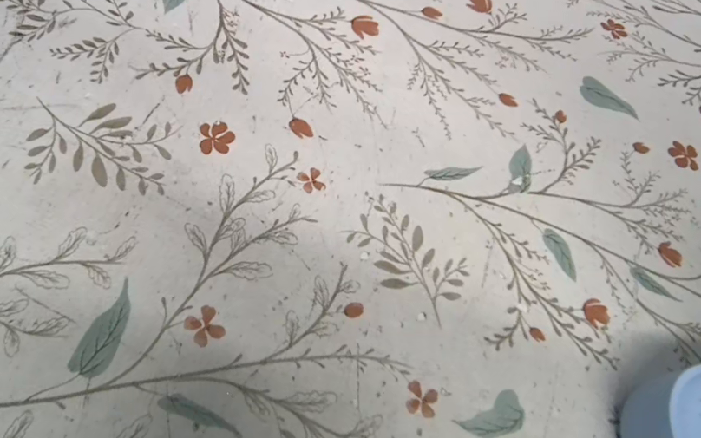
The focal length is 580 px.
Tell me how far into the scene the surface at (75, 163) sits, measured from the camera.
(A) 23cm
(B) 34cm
(A) 23cm
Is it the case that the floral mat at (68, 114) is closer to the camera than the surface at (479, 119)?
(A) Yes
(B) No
(A) Yes
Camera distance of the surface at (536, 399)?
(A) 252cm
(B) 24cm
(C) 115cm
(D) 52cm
(B) 24cm
